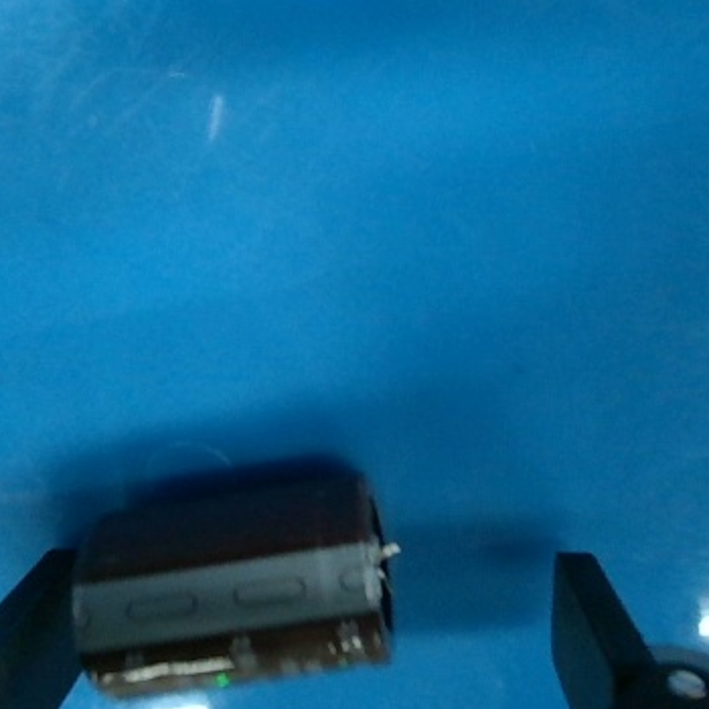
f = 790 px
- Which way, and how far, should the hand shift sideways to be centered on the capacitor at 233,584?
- Left by 0.010 metres.
